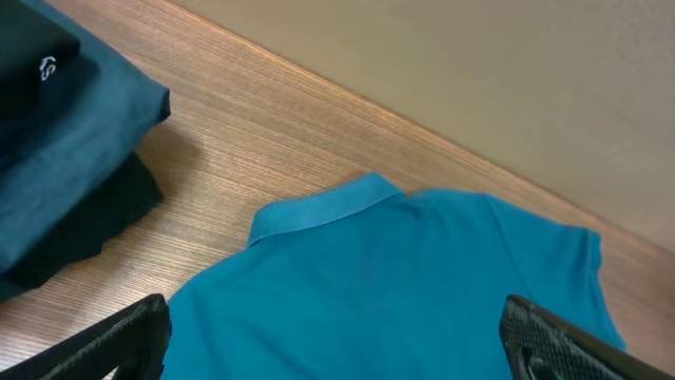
1. In the camera image, is the collar up or down from the blue fabric at [401, 285]?
A. up
B. down
A. up
2. Quick one: is the gripper right or left of the collar in the frame?
A. right
B. left
A. right
3. Determine whether the blue fabric at [401, 285] lies to the left or right of the gripper fingers in image coordinates.
A. left
B. right
B. right
4. Determine whether a 16 centimetres forward translation of the gripper moves the fingertips beyond the point level with the blue fabric at [401, 285].
A. No
B. Yes
A. No
